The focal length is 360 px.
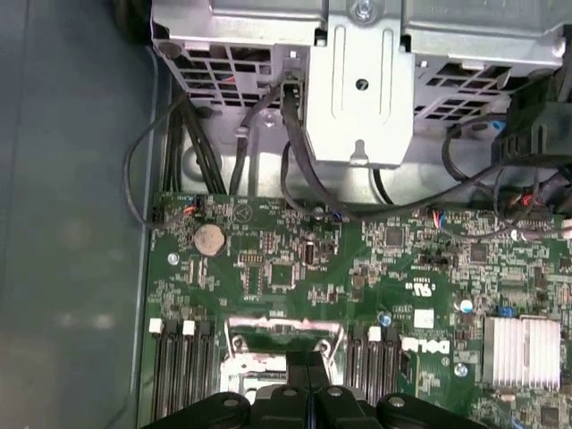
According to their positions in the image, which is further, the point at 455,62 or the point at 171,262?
the point at 171,262

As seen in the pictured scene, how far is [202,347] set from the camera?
0.230 m

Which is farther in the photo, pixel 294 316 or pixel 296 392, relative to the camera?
pixel 294 316

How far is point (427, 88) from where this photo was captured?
0.198 m

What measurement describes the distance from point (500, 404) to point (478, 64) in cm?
21.4

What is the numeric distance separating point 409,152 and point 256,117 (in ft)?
0.369

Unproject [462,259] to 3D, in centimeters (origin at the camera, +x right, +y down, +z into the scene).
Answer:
(12.0, 2.8, 23.8)

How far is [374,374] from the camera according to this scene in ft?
0.751

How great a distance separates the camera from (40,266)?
0.125 meters

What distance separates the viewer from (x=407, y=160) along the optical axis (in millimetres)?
254

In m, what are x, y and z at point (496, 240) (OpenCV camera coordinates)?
(0.144, 0.015, 0.239)

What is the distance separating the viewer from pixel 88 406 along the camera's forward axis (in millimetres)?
171

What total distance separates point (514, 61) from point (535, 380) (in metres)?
0.197

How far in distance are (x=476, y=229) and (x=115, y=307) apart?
0.760 ft

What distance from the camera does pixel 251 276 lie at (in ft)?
0.770

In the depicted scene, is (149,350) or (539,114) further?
(149,350)

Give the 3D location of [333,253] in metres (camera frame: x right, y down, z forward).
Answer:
(0.033, 0.023, 0.236)

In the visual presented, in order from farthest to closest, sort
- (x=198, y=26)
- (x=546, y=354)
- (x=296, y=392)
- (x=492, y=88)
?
(x=546, y=354)
(x=492, y=88)
(x=198, y=26)
(x=296, y=392)

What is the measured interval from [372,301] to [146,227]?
15.6cm

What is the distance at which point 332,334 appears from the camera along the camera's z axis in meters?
0.233

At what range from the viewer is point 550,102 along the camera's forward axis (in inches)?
6.53

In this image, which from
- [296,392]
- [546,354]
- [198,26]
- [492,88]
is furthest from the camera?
[546,354]

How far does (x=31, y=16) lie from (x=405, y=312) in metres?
0.239
